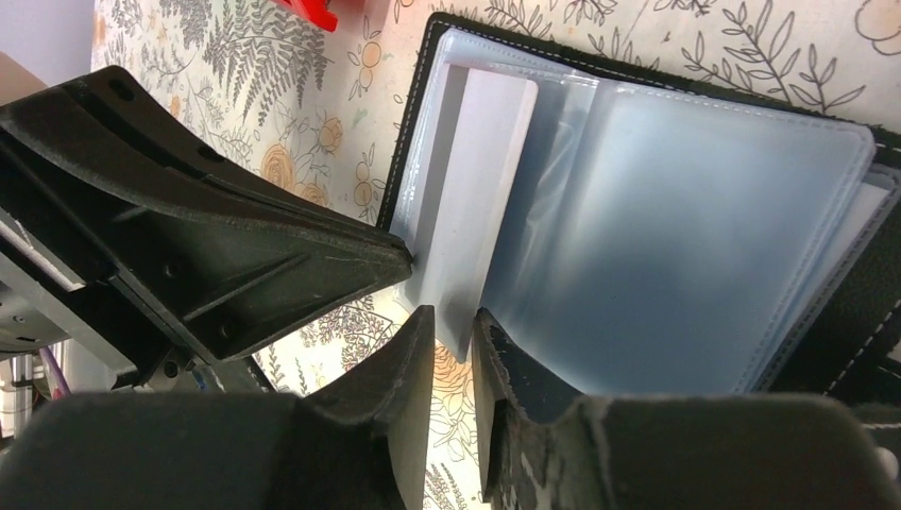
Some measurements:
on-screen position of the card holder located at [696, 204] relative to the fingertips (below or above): above
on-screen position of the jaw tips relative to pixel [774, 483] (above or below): above
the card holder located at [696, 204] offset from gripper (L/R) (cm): right by 6.0
